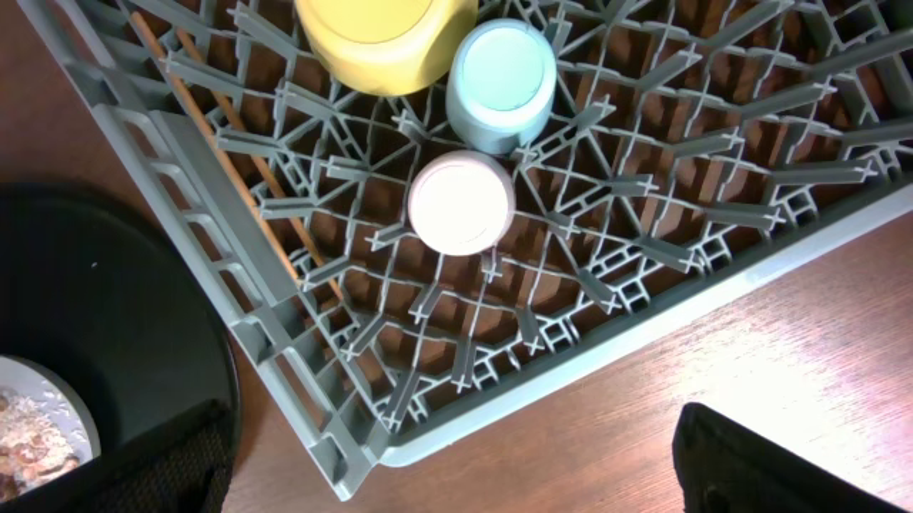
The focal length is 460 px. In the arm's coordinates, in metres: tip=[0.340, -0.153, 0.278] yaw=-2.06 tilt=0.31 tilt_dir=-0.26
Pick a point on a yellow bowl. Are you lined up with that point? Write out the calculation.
Yellow bowl: at (385, 42)
Going straight down, the gripper lands at: (479, 259)
Gap right in the picture: about -0.054 m
Gap up in the picture: about 0.137 m
Picture right, in the arm's axes = (cos(yaw), sin(yaw)) = (cos(-2.06), sin(-2.06)) = (-0.470, -0.883)
Picture up, in the arm's axes = (-sin(yaw), cos(yaw)) = (0.883, -0.470)
Move = gap right * picture right + gap up * picture up = -0.054 * (-0.470, -0.883) + 0.137 * (0.883, -0.470) = (0.146, -0.017) m
New position = tip + move = (0.340, -0.153) + (0.146, -0.017) = (0.486, -0.170) m
Distance to move = sqrt(0.146^2 + (-0.017)^2) = 0.147 m
Lined up (within 0.02 m)? 0.147 >= 0.02, so no
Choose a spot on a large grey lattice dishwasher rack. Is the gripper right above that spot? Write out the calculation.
Large grey lattice dishwasher rack: at (699, 178)
Going straight down, the gripper lands at: (479, 259)
Gap right in the picture: about 0.167 m
Gap up in the picture: about 0.062 m
Picture right, in the arm's axes = (cos(yaw), sin(yaw)) = (cos(-2.06), sin(-2.06)) = (-0.470, -0.883)
Picture up, in the arm's axes = (-sin(yaw), cos(yaw)) = (0.883, -0.470)
Move = gap right * picture right + gap up * picture up = 0.167 * (-0.470, -0.883) + 0.062 * (0.883, -0.470) = (-0.024, -0.177) m
New position = tip + move = (0.340, -0.153) + (-0.024, -0.177) = (0.316, -0.330) m
Distance to move = sqrt((-0.024)^2 + (-0.177)^2) = 0.179 m
Lined up (within 0.02 m)? 0.179 >= 0.02, so no
